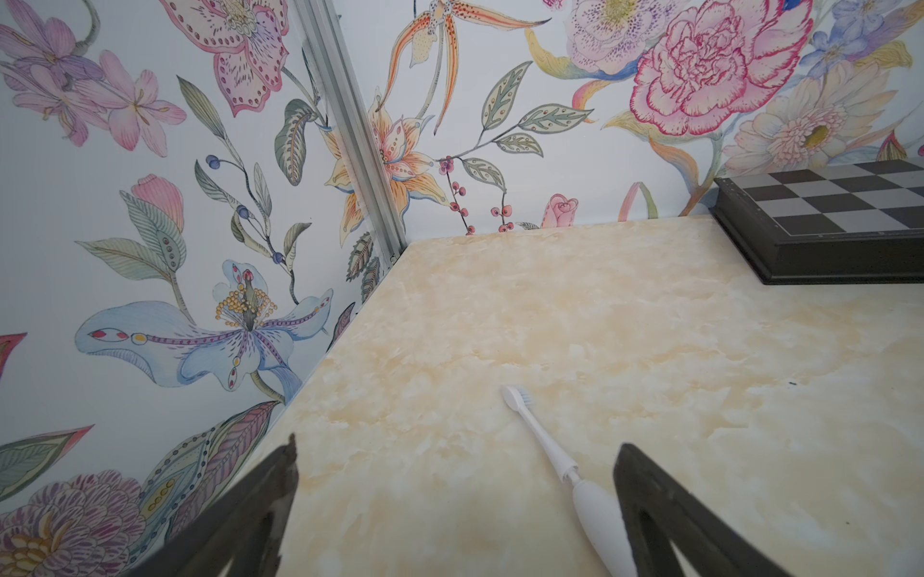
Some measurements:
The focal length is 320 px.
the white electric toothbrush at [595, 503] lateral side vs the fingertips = right
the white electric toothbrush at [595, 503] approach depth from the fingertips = 3.7 centimeters
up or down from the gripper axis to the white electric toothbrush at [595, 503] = down
